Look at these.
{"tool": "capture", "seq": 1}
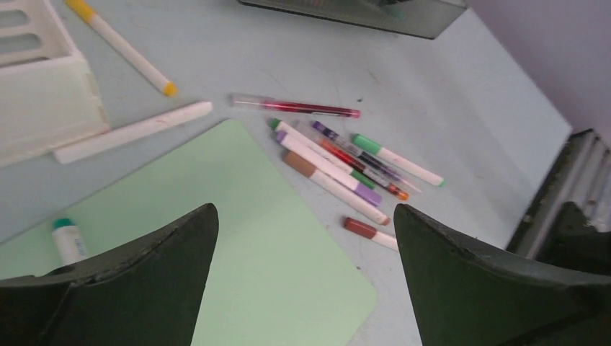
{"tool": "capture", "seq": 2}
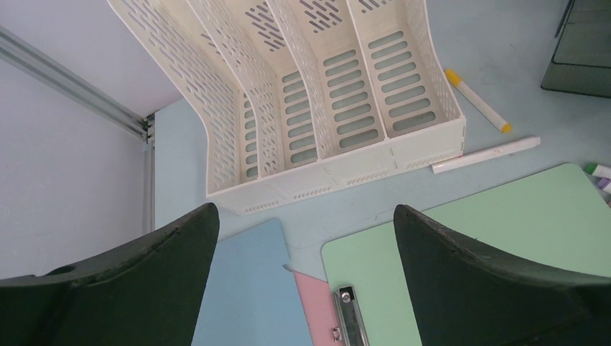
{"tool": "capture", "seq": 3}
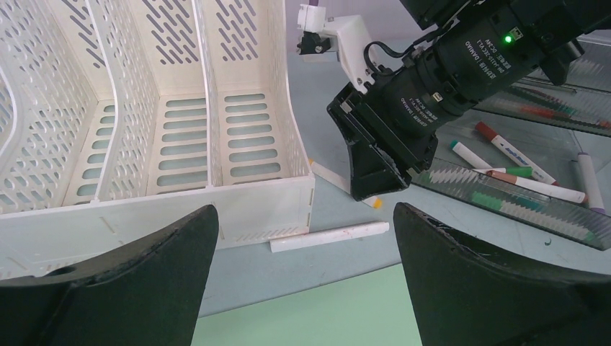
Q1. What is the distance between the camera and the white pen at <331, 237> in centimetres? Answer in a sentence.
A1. The distance between the lens and the white pen at <331, 237> is 31.1 centimeters.

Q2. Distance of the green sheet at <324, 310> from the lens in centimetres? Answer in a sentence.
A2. The camera depth at the green sheet at <324, 310> is 26.7 centimeters.

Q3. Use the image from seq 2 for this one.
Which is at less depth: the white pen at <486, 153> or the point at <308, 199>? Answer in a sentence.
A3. Of the point at <308, 199> and the white pen at <486, 153>, the one nearer the lens is the white pen at <486, 153>.

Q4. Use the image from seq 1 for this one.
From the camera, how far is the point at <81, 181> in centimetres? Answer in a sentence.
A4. Relative to the camera, the point at <81, 181> sits at a depth of 22.7 centimeters.

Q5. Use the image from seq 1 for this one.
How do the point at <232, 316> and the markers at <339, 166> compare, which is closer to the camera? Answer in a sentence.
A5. Of the point at <232, 316> and the markers at <339, 166>, the shallower in depth is the point at <232, 316>.

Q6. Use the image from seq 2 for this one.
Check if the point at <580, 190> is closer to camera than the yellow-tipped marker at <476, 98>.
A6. yes

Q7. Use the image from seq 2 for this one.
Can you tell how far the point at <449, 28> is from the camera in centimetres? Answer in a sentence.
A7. Judging by eye, the point at <449, 28> is 47.2 centimeters from the camera.

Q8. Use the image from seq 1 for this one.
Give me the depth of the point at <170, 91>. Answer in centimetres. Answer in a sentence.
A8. From where the picture was taken, the point at <170, 91> is about 27.3 centimeters away.

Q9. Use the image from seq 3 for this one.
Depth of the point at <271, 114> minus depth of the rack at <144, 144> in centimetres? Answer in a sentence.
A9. Relative to the camera, the point at <271, 114> is deeper than the rack at <144, 144> by 8.4 centimeters.

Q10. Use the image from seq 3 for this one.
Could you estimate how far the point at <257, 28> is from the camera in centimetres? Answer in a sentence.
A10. Looking through the camera, the point at <257, 28> is about 39.5 centimeters away.

